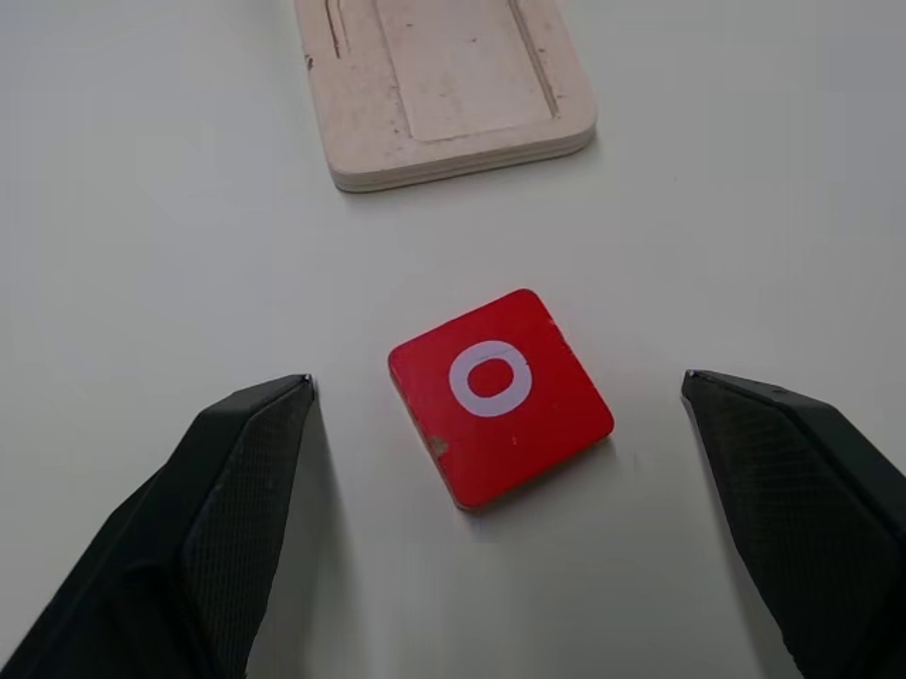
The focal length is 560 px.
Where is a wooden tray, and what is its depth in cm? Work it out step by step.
Position in the image: (432, 88)
Opposite edges: (314, 99), (573, 51)
Apparent size = sqrt((573 - 314)^2 + (99 - 51)^2) = 263 px
True size ≈ 5.9 cm
Depth = focal length * true size / apparent size = 560 * 5.9 / 263 = 12.6 cm
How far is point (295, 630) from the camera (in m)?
0.089
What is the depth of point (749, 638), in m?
0.089
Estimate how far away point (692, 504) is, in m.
0.096
